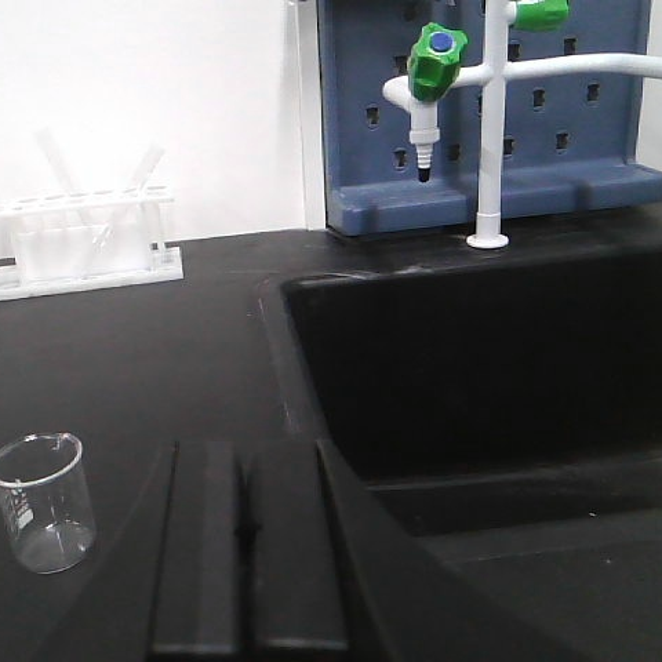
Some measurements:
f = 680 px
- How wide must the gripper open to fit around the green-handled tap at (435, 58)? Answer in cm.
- 3.9 cm.
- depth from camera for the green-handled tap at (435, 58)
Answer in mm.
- 519 mm.
